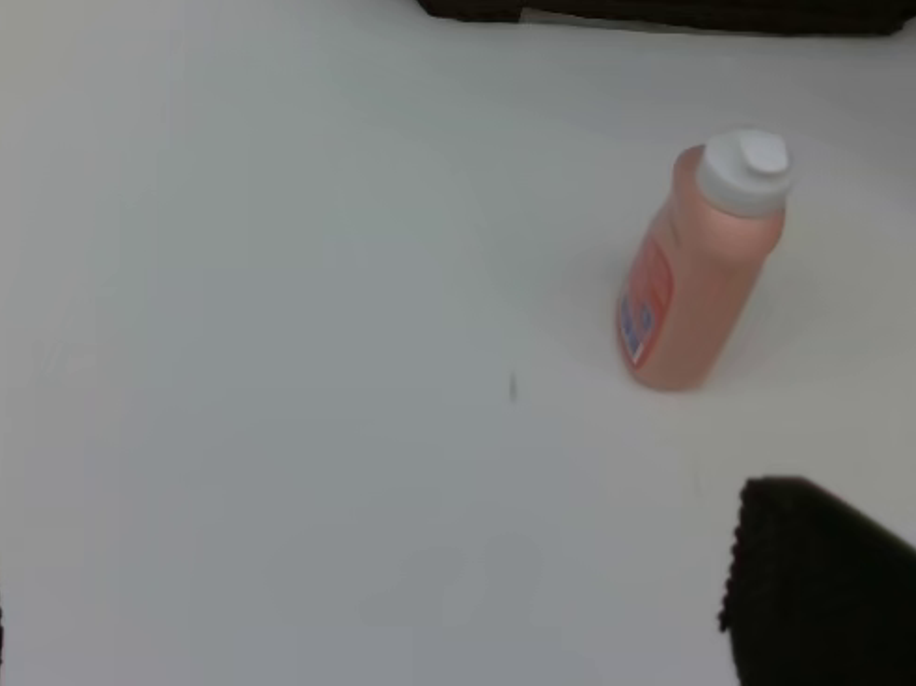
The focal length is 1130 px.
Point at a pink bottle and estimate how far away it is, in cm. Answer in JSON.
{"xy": [706, 269], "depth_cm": 35.0}
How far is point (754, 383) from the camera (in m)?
0.414
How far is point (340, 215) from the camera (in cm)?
46.1
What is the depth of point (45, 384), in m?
0.409
